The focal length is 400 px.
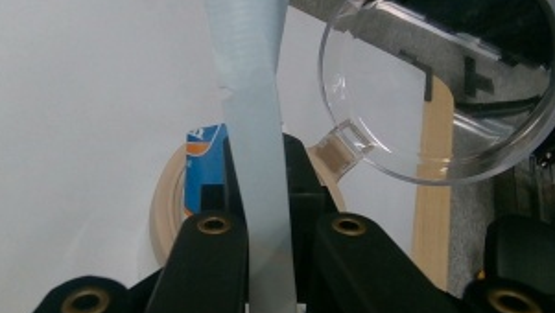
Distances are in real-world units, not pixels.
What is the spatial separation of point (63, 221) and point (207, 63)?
0.154 metres

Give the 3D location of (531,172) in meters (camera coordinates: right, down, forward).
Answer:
(0.802, 0.052, 1.361)

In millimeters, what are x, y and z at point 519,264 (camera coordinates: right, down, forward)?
(201, 91, 355)

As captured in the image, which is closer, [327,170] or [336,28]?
[336,28]

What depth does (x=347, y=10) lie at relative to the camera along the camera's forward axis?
0.487 feet

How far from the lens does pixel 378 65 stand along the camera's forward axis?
0.372m

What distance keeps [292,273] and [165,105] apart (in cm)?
21.3

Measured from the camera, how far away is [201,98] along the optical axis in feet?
0.931

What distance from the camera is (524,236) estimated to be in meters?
0.376

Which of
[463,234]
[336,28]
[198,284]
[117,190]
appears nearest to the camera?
[198,284]

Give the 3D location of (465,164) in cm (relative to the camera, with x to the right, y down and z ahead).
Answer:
(6.6, 0.3, 15.0)

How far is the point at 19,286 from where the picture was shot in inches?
7.45

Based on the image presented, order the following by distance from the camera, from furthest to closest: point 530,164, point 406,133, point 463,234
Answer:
1. point 530,164
2. point 463,234
3. point 406,133

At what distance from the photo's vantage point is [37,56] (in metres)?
0.251

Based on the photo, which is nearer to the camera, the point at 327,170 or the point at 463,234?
the point at 327,170

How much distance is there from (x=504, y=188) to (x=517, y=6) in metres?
1.318

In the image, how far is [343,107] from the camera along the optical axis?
0.168 m

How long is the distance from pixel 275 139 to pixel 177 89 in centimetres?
21.6

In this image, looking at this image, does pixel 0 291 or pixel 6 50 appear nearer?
pixel 0 291

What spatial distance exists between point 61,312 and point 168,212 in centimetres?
8.3

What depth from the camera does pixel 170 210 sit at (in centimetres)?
13.8

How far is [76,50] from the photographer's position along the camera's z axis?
0.263 meters

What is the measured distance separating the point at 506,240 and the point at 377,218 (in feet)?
0.497
